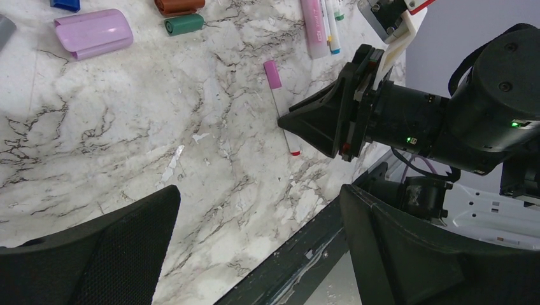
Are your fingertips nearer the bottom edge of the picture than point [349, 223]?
no
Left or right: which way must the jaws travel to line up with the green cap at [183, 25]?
left
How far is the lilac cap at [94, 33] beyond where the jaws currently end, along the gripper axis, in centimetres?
8.4
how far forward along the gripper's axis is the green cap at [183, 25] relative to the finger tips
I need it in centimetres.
13.9
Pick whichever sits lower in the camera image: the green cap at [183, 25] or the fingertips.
the fingertips
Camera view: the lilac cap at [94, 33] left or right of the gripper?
left
